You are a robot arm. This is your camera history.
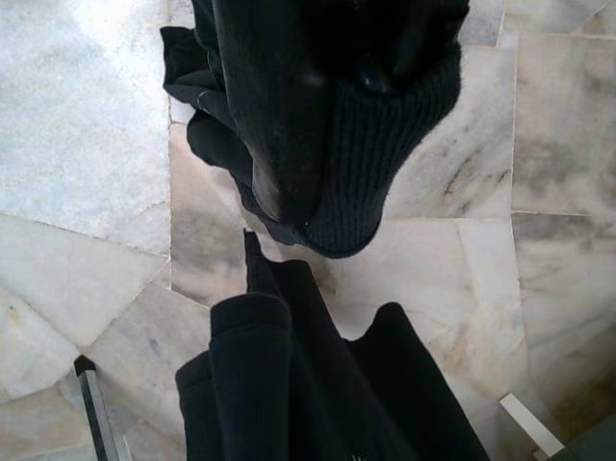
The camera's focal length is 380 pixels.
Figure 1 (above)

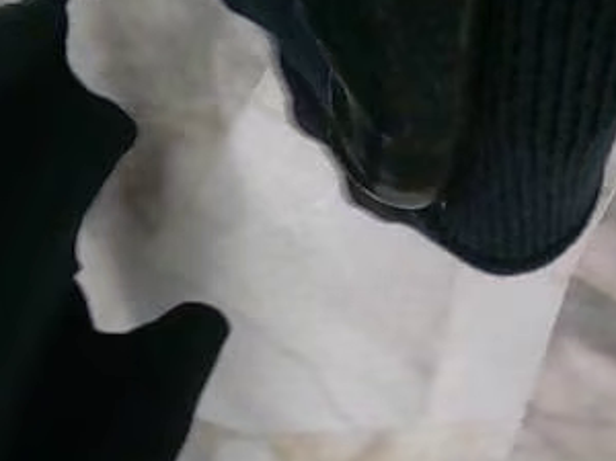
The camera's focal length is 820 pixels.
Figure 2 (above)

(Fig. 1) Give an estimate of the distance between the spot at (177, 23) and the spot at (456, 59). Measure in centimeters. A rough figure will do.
around 60 cm
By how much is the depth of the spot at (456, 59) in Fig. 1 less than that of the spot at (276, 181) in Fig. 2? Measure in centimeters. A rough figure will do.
67 cm
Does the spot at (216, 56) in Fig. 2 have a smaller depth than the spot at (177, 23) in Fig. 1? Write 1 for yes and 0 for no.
0
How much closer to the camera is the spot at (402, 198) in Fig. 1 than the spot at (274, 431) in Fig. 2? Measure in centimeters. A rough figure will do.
14 cm
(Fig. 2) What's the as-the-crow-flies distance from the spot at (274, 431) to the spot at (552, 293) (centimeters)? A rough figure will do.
around 32 cm
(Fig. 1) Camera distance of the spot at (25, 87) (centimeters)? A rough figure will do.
around 56 cm
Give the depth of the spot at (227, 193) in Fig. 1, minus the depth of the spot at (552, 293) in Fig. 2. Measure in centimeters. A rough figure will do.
-15 cm
